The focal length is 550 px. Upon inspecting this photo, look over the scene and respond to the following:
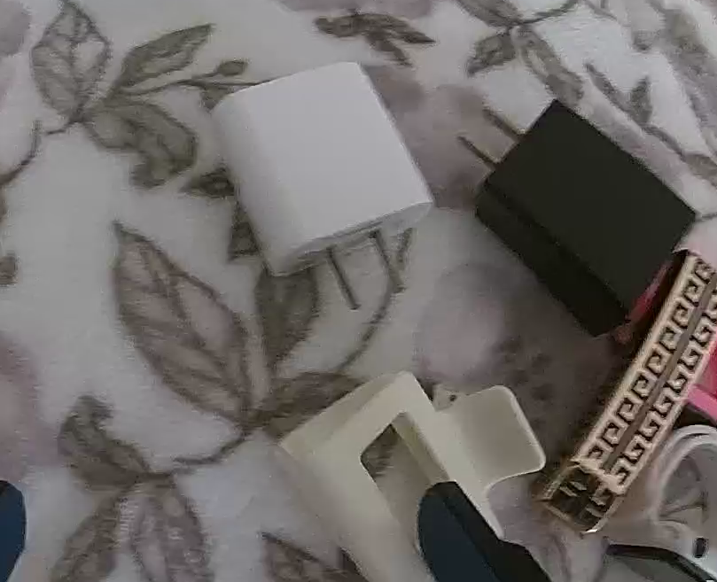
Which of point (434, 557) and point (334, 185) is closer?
point (434, 557)

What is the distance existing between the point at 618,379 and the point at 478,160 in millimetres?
74

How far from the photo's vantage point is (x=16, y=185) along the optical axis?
12.8 cm

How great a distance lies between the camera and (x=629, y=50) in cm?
18.7

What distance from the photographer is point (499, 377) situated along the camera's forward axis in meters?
0.146

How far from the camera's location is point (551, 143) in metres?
0.135

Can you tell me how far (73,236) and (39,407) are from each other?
0.046 m

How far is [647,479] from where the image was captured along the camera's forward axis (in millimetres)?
127

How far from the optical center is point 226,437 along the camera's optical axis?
0.126 meters

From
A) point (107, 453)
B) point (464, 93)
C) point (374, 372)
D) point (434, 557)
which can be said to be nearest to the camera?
point (434, 557)

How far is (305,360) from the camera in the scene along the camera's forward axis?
0.135 metres

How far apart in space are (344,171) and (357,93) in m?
0.022

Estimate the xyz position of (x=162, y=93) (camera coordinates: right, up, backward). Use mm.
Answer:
(-54, 59, -144)

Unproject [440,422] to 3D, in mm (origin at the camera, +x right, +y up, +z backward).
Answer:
(18, -28, -116)

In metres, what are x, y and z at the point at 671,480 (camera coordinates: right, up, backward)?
(0.087, -0.046, -0.122)

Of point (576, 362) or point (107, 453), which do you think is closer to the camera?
point (107, 453)

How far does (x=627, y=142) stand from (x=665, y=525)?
4.76 inches

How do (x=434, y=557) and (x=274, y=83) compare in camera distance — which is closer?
(x=434, y=557)

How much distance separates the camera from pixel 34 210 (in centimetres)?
12.8

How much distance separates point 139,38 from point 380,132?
0.083 meters

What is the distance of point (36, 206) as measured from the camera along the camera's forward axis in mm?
128

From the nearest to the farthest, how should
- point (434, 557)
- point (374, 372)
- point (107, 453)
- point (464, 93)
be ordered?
point (434, 557) → point (107, 453) → point (374, 372) → point (464, 93)

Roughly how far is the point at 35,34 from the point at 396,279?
0.136 metres
